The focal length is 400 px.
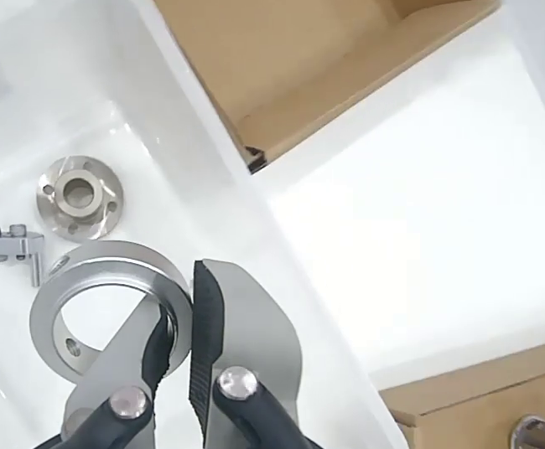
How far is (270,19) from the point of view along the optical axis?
316 millimetres

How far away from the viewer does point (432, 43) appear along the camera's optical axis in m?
0.270

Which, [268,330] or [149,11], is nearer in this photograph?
[268,330]

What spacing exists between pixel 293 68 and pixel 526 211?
0.241m

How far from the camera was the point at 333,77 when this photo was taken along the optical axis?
300 millimetres

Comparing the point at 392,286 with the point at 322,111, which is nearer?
the point at 322,111

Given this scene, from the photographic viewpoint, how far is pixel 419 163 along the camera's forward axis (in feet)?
1.159

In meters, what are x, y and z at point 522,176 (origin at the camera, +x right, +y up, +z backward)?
(0.215, 0.040, -0.390)

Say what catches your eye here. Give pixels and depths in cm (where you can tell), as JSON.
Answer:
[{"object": "small bracket", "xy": [8, 245], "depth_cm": 22.1}, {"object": "ring", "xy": [109, 262]}, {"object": "bin", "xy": [184, 90], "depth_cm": 19.8}, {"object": "flange", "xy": [80, 194], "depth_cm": 24.2}]

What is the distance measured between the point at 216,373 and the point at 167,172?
21.3cm

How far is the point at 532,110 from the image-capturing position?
1.323 ft

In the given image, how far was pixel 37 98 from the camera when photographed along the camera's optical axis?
0.236m

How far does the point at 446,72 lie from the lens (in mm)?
372

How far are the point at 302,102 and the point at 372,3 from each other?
5.43 inches

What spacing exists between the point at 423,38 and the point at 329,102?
0.284 ft

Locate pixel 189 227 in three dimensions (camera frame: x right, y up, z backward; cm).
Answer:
(-6.0, -0.3, -27.9)

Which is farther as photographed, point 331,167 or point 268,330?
point 331,167

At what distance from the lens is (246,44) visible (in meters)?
0.306
